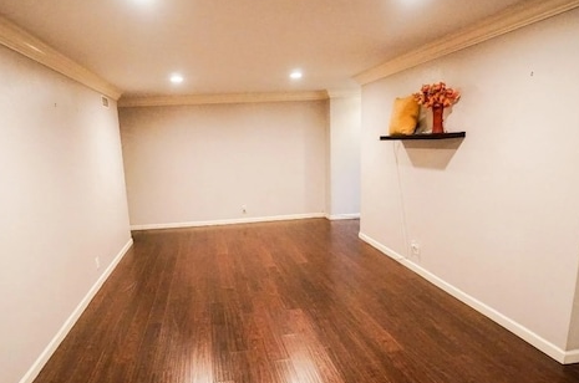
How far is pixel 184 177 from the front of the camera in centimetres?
604

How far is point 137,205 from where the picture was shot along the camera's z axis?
19.4 feet

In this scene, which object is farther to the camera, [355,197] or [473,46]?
[355,197]

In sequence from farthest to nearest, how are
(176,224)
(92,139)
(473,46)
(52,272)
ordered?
1. (176,224)
2. (92,139)
3. (473,46)
4. (52,272)

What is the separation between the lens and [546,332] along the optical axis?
2.52m

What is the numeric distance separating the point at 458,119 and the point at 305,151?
11.7 ft

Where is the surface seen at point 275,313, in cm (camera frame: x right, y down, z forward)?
(-14, 111, 297)

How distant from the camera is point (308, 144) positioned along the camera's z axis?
6.58 metres

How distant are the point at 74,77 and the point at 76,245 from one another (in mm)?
1698

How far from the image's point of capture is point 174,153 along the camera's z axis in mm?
5939

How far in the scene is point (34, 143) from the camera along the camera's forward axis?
7.59ft

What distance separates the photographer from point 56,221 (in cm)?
258

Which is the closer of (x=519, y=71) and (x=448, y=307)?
(x=519, y=71)

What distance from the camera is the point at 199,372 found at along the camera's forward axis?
7.10 ft

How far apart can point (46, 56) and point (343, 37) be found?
2.42 m

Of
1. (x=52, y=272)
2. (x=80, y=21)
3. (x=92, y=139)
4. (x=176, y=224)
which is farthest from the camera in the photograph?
(x=176, y=224)

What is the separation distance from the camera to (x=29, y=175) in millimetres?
2201

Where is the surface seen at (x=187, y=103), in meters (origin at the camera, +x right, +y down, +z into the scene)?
(-1.85, -1.56, 5.86)

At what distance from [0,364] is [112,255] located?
251 cm

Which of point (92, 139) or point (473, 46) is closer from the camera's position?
point (473, 46)

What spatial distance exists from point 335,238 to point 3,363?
4.32m

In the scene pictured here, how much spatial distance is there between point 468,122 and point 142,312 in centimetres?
337

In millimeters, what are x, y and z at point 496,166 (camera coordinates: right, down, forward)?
(1581, -188, 2863)
